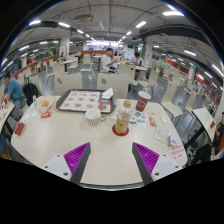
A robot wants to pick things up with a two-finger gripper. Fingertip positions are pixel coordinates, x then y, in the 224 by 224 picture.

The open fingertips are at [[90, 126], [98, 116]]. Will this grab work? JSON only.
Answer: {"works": false, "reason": "finger_hits_object"}

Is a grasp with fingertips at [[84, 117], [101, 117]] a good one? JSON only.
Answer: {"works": true}

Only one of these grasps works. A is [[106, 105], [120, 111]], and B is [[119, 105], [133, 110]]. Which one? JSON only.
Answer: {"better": "B", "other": "misses"}

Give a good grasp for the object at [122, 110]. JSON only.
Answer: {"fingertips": [[119, 103], [133, 112]]}

